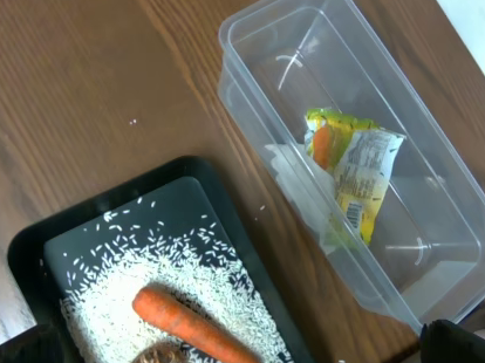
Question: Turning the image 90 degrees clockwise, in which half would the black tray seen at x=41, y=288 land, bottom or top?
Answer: Top.

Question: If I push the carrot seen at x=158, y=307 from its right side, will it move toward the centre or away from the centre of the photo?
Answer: Away from the centre.

